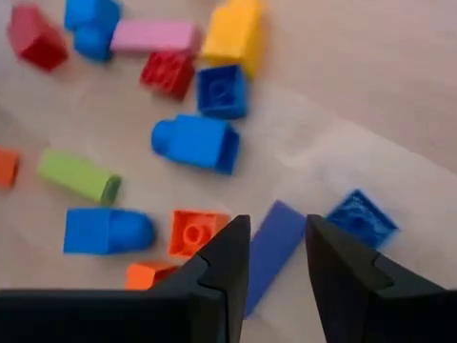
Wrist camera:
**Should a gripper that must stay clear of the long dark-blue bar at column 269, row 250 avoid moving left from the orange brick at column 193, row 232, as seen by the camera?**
no

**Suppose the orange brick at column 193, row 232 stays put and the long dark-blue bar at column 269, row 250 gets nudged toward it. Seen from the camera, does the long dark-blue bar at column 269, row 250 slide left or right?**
left

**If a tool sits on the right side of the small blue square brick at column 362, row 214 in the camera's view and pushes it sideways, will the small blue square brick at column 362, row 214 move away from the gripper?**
no

